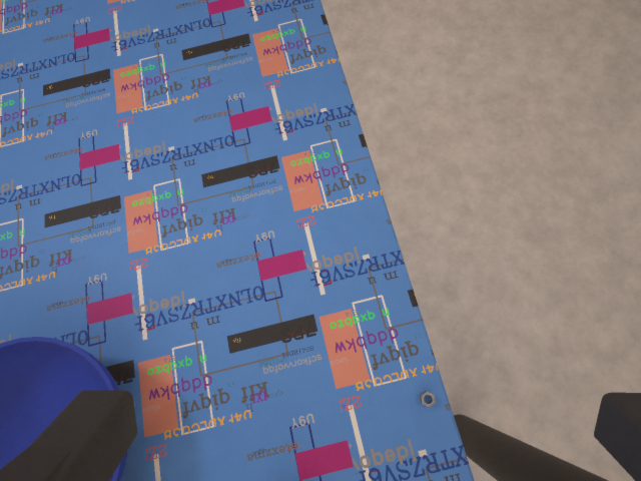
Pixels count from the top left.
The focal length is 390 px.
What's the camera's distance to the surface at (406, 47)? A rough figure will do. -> The camera is separated from the surface at (406, 47) by 154 centimeters.
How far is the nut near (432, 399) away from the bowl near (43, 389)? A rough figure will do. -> The Euclidean distance from the nut near (432, 399) to the bowl near (43, 389) measures 30 centimeters.
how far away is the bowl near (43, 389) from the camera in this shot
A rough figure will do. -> Measured from the camera, the bowl near (43, 389) is 31 centimeters away.
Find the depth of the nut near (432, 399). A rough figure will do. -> The z-distance from the camera to the nut near (432, 399) is 29 centimeters.
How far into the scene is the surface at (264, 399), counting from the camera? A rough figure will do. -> The surface at (264, 399) appears at a camera distance of 30 centimeters.
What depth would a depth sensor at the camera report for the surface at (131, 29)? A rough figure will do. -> The camera's distance to the surface at (131, 29) comes out to 42 centimeters.
